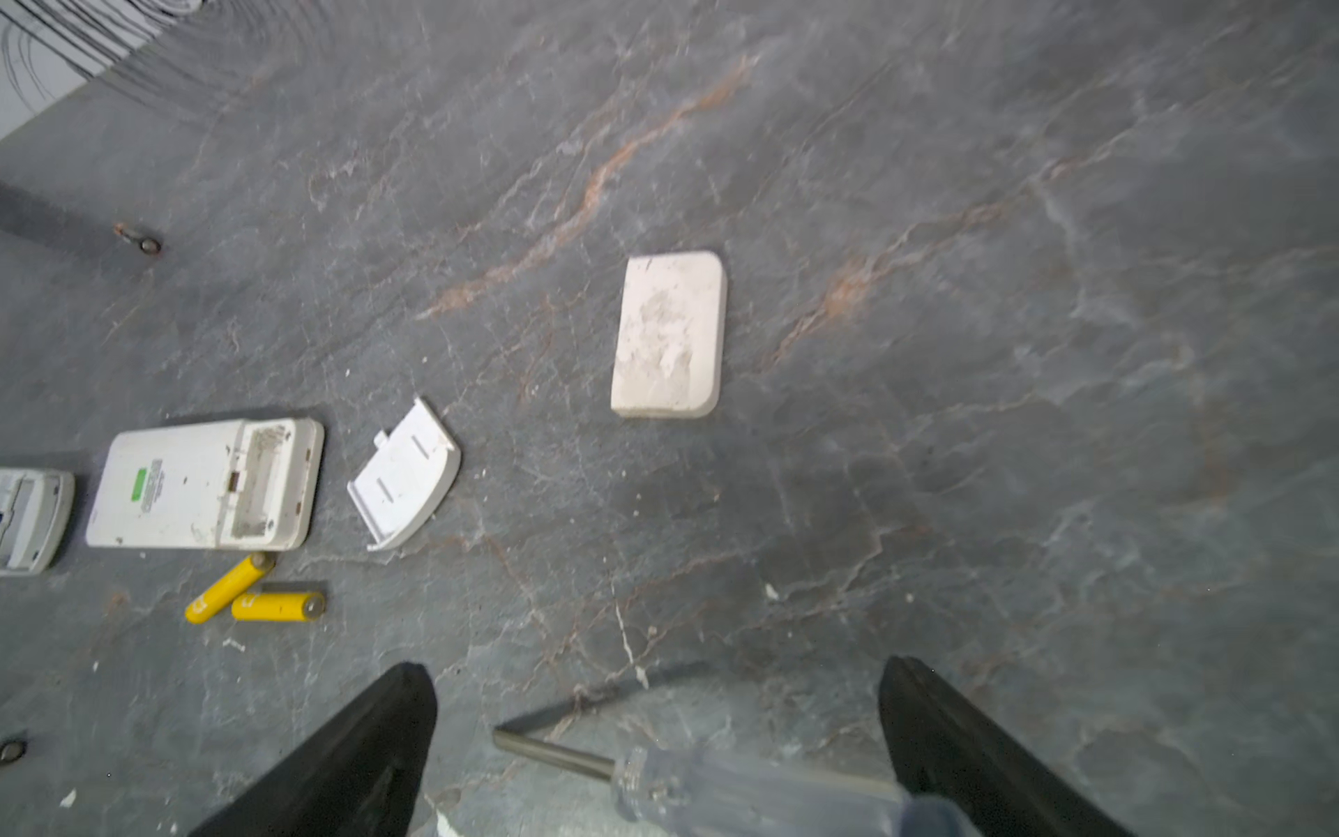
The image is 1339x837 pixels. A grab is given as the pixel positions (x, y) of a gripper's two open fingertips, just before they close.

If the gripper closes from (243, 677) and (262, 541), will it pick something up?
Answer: No

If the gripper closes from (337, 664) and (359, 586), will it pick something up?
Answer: No

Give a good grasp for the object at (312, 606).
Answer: [[280, 646], [291, 565]]

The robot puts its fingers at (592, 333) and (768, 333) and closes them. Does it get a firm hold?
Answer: Yes

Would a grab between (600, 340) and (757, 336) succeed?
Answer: Yes

